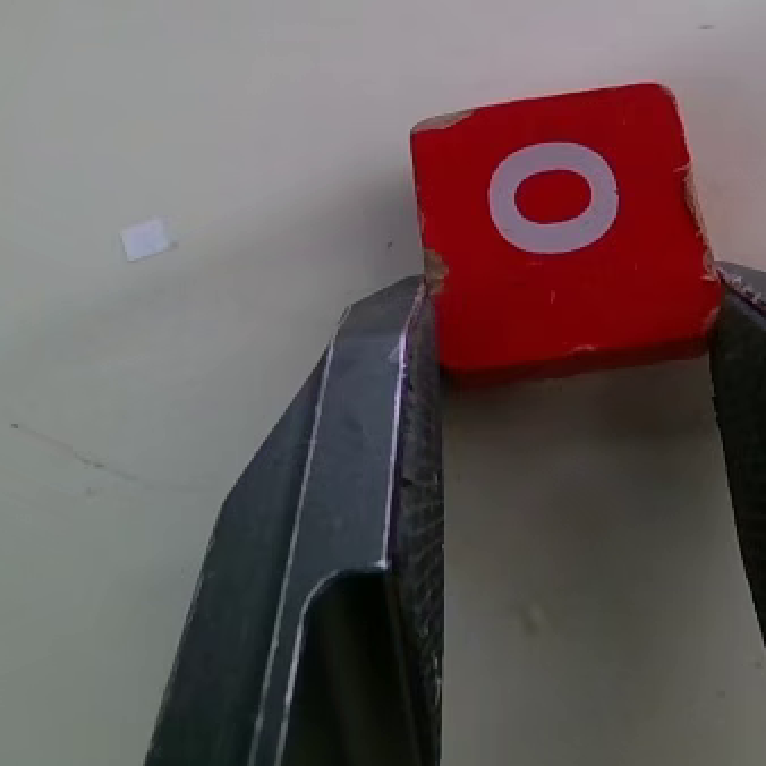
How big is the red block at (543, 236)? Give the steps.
Real size ≈ 3.0 cm
Endpoints: (426, 255), (697, 213)
Size in pixels = √((697 − 426)² + (255 − 213)²) = 274 px
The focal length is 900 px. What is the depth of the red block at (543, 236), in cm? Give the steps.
Depth = focal length × real size / size in pixels = 900 × 3.0 / 274 = 9.9 cm
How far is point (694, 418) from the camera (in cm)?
10.5
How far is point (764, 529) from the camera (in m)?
0.077
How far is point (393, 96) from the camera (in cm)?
12.5
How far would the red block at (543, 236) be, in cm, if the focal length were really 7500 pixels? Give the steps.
Depth = focal length × real size / size in pixels = 7500 × 3.0 / 274 = 82.1 cm
